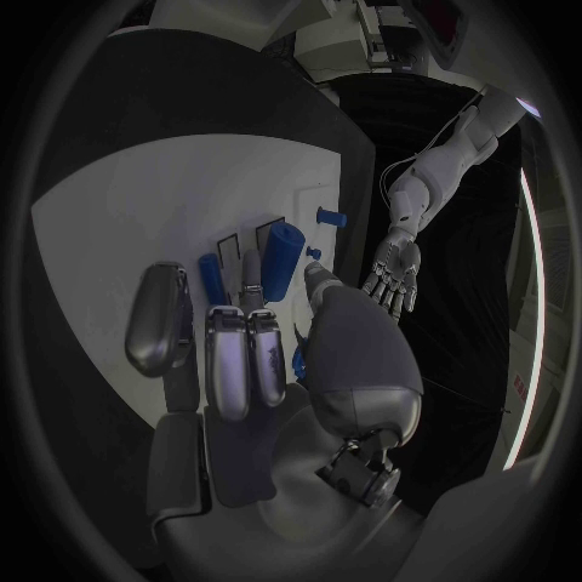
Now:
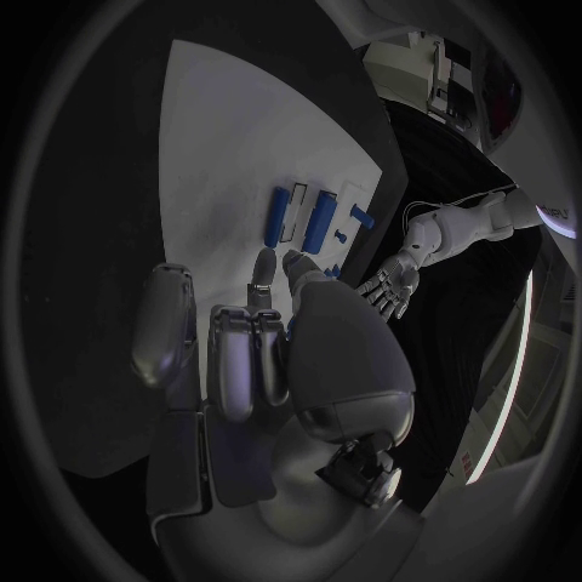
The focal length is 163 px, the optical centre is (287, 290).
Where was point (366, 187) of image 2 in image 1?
[327, 181]
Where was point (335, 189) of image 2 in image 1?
[281, 211]
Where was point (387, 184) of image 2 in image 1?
[352, 164]
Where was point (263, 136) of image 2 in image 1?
[156, 218]
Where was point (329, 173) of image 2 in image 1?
[268, 197]
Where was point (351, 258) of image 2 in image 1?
[339, 261]
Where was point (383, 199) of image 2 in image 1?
[354, 181]
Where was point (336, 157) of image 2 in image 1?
[270, 173]
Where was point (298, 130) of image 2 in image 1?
[200, 178]
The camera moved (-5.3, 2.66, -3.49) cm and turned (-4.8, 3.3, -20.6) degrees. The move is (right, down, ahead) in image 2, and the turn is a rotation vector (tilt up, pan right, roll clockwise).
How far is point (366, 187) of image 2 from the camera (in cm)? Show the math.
Same point in image 1: (327, 181)
Lens distortion: too large to triangulate
Depth ≈ 28.3 cm
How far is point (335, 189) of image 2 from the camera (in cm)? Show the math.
Same point in image 1: (281, 211)
Lens distortion: too large to triangulate
Depth ≈ 21.7 cm
